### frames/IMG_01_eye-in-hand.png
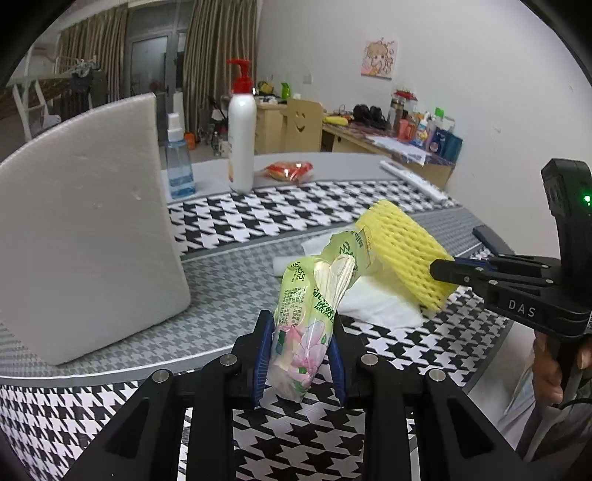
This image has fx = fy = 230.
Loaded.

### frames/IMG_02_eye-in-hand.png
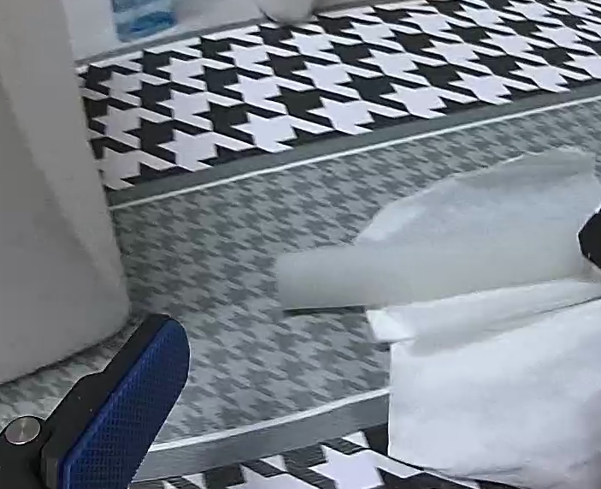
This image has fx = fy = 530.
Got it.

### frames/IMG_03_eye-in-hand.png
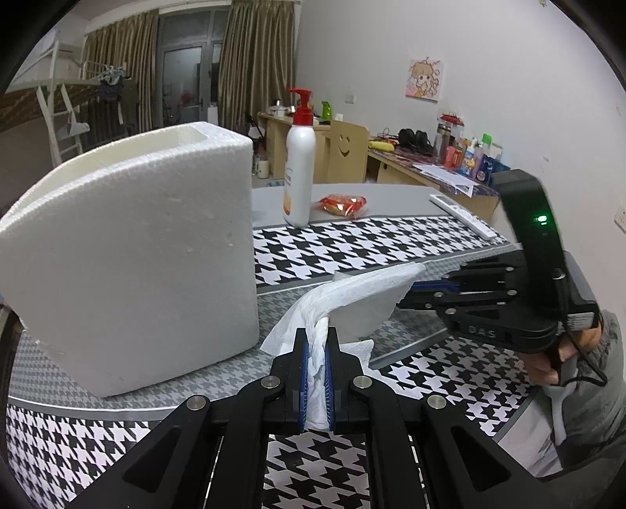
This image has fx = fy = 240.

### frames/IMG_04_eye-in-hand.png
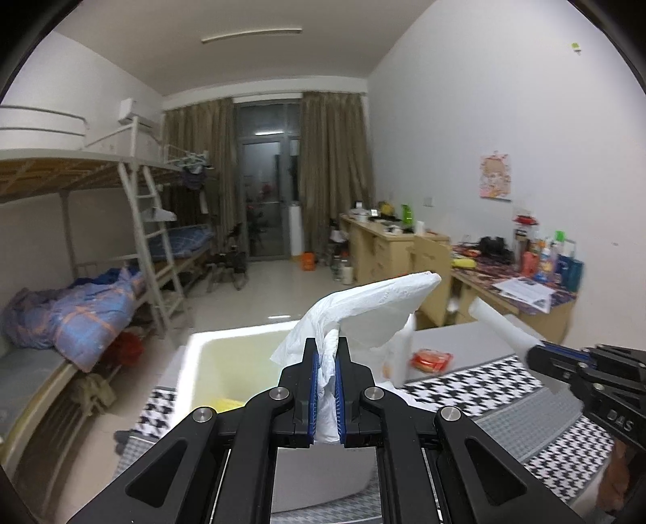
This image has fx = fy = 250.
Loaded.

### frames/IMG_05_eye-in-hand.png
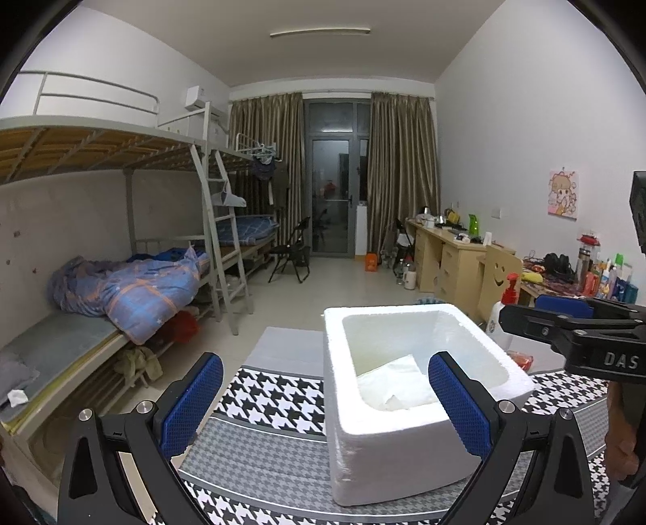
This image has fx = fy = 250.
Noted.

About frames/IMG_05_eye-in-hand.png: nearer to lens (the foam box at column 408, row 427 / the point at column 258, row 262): The foam box at column 408, row 427
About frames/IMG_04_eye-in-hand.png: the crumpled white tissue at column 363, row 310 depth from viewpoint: 4.8 inches
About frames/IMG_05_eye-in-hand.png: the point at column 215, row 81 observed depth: 103.3 inches
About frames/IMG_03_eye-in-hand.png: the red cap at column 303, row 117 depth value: 10.5 inches
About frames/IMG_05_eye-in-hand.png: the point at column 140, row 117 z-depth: 61.6 inches
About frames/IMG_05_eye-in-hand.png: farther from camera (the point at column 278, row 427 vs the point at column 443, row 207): The point at column 443, row 207
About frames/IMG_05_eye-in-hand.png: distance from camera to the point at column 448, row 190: 118.9 inches
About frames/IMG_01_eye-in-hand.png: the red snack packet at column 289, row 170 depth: 14.2 inches
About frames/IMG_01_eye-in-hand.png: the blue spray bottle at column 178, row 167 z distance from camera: 10.9 inches
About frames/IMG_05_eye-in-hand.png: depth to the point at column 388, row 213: 139.2 inches
